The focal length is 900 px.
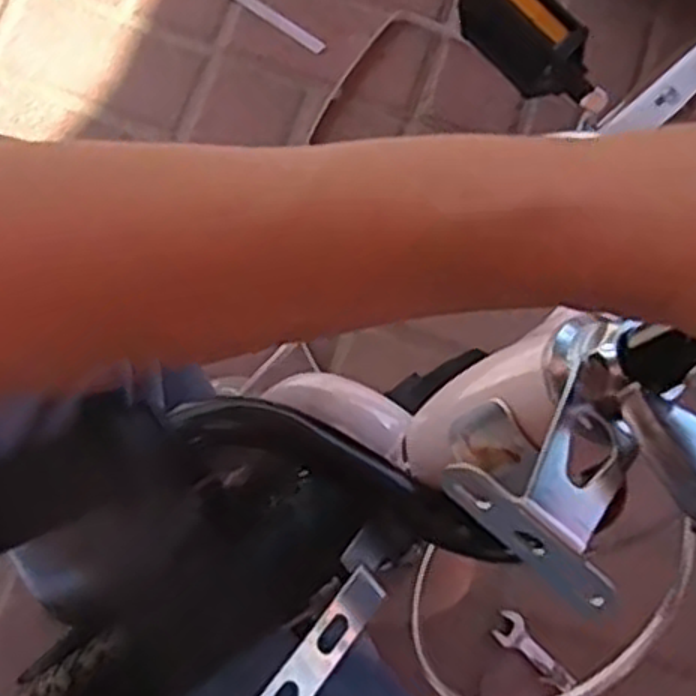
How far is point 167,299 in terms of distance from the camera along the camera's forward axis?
9.10 inches

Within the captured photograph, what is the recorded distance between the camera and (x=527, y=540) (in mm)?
285

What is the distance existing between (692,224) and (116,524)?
0.497 metres

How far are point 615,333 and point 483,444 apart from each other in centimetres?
6.8

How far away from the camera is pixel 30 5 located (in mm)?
790

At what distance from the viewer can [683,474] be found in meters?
0.310

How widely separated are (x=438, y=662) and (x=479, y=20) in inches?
20.84

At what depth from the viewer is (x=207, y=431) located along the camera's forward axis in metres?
0.373

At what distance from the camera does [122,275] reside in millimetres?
230

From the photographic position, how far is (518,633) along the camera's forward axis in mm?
814

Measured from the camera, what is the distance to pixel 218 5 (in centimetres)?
82.2

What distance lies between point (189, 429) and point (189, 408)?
0.043 ft

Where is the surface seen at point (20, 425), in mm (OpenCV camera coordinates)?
(-127, 30, 341)

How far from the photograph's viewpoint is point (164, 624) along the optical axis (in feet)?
1.485

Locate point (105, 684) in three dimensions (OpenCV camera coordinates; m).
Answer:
(-0.121, 0.164, 0.457)

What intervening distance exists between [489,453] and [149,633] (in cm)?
21.2

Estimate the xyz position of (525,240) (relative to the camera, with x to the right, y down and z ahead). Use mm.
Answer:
(38, -24, 197)
